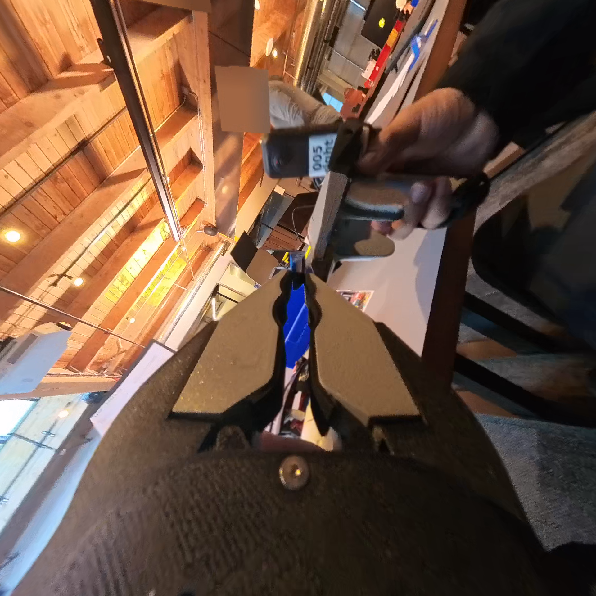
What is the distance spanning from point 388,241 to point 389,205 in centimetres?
4.4

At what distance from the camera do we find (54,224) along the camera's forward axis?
3.071m

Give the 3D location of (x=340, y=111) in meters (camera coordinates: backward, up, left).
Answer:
(-3.359, 2.500, -0.573)

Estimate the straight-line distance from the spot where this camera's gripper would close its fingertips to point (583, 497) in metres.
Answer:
0.865

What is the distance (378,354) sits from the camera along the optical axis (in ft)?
0.267

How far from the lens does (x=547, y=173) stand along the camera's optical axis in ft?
3.369

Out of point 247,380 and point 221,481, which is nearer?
point 221,481

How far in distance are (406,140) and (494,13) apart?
0.120 m

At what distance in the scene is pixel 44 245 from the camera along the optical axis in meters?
3.014

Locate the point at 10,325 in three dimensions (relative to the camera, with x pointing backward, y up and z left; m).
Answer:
(-3.144, -0.341, 3.612)

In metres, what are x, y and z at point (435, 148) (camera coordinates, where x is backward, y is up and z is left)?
(-0.202, 0.121, -0.111)

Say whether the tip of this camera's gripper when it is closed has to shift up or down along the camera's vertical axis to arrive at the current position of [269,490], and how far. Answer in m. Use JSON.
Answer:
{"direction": "down", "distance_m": 0.051}

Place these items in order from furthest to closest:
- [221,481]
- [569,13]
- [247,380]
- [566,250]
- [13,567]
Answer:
[13,567]
[566,250]
[569,13]
[247,380]
[221,481]

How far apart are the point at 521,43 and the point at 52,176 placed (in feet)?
13.225

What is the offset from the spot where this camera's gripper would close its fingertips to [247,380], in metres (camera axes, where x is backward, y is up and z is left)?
(0.079, -0.039, 0.014)

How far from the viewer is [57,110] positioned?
2.267 m

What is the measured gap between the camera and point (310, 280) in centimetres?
12.2

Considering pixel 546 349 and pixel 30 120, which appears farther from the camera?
pixel 30 120

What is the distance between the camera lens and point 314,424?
0.219 m

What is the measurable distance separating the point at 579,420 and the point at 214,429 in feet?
3.039

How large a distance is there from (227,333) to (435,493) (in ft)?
0.231

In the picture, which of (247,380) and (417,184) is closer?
(247,380)

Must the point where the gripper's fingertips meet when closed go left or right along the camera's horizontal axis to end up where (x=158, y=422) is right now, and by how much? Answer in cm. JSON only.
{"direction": "left", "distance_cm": 3.5}

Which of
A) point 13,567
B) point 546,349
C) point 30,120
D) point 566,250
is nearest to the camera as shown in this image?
point 566,250

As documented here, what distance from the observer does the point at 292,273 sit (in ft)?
0.448

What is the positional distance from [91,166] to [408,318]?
434.6 cm

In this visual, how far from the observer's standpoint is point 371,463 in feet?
0.168
